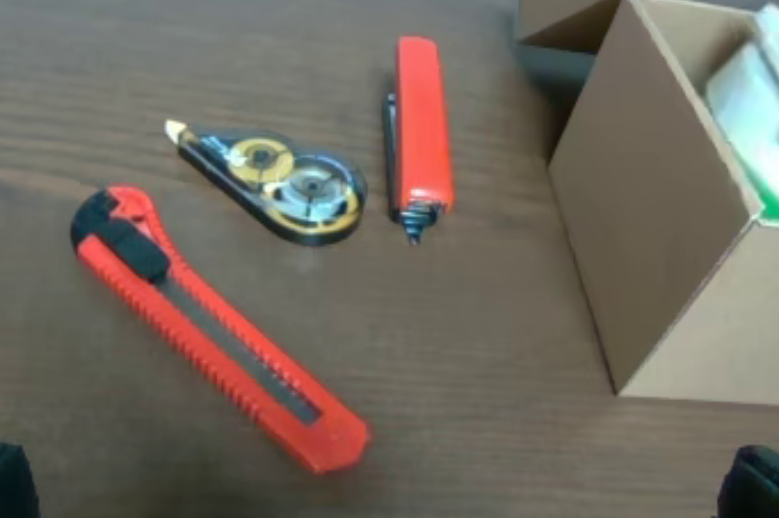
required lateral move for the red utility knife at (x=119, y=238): left
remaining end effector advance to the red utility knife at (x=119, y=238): 6.9 inches
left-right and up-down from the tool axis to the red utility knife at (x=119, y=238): 3.7 inches to the left, 2.1 inches down
